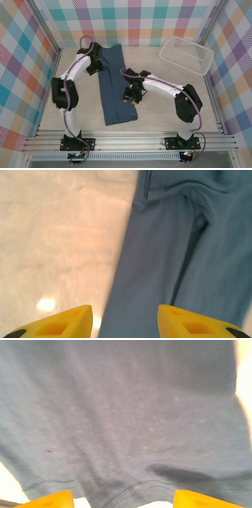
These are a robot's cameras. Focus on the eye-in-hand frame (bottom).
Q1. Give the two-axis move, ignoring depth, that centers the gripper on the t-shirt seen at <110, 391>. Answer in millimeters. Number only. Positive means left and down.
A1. +8, -20

